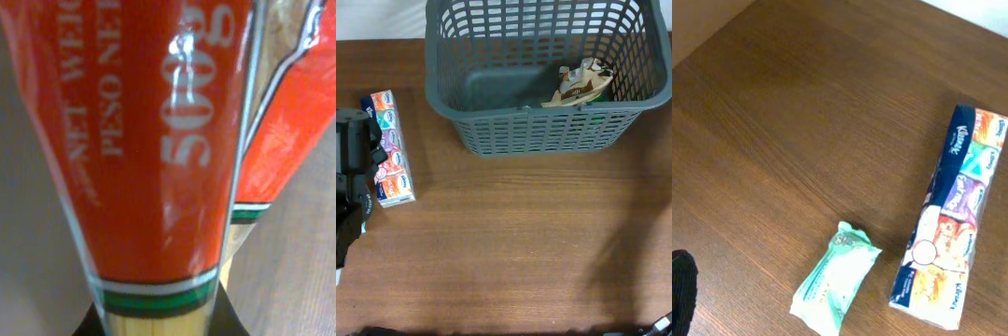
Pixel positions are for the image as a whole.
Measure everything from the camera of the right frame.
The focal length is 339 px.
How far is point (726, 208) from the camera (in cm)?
45.4
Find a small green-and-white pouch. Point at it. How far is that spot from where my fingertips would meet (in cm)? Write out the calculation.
Where the fingertips would meet: at (881, 269), depth ≈ 9.5 cm
Small green-and-white pouch: at (834, 280), depth ≈ 37.0 cm
Forward = object depth − fingertip depth = 37.0 − 9.5 = 27.5 cm
Right of the fingertips ≈ -5.4 cm
Down from the fingertips ≈ 11.0 cm
Straight-line distance = √(forward² + right² + down²) = √(27.5² + (-5.4)² + 11.0²) = 30.1 cm
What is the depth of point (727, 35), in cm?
60.5
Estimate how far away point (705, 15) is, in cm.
57.7
